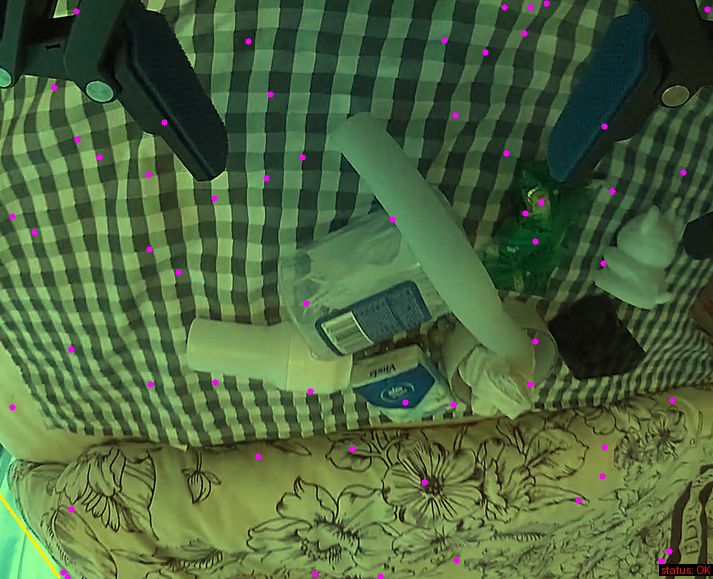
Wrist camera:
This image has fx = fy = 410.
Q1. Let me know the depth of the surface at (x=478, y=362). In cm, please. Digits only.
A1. 23.8

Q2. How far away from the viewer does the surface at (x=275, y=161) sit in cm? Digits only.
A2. 19.0

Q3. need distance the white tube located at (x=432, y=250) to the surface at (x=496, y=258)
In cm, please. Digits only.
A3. 7.1

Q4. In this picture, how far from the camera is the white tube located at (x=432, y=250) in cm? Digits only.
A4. 16.2

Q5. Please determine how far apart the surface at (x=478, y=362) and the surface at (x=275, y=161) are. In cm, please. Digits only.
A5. 16.1

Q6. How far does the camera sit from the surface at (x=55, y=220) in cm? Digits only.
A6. 18.5

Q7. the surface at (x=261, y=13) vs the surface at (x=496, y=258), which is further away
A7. surface at (x=496, y=258)

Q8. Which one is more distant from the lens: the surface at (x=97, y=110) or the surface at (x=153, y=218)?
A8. surface at (x=153, y=218)

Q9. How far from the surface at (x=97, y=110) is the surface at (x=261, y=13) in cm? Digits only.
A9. 8.8

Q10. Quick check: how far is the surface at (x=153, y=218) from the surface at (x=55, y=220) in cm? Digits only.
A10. 6.4

